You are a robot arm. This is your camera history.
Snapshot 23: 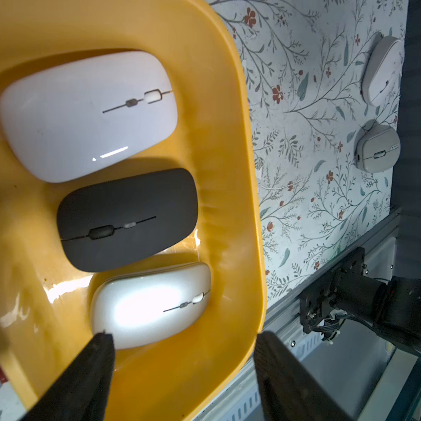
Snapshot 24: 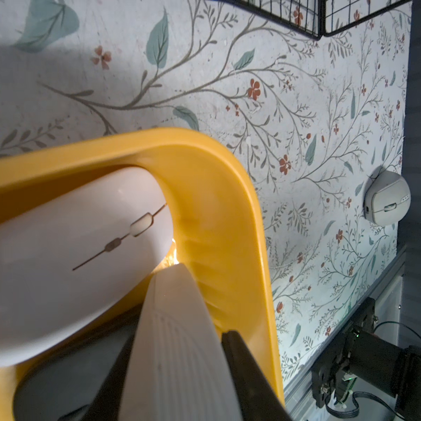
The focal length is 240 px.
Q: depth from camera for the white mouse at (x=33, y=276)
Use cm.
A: 9.5 centimetres
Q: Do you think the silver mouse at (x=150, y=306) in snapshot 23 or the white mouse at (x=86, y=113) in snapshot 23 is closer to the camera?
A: the white mouse
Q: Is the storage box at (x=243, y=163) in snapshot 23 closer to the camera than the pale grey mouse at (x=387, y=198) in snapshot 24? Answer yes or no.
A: yes
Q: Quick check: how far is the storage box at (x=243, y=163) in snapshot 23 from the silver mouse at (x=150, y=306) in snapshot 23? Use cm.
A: 11.9 centimetres
